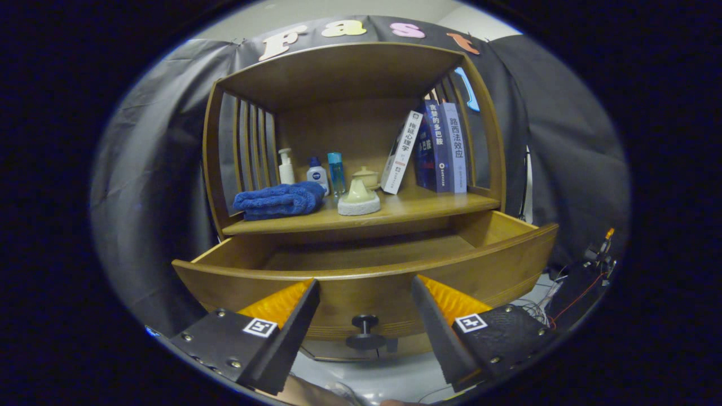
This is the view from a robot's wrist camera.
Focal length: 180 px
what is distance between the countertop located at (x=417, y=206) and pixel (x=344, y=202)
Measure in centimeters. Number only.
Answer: 12.9
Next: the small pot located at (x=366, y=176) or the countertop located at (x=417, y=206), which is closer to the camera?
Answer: countertop
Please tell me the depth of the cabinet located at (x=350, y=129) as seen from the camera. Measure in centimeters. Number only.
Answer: 56.8
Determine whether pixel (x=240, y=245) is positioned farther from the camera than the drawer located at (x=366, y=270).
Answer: yes
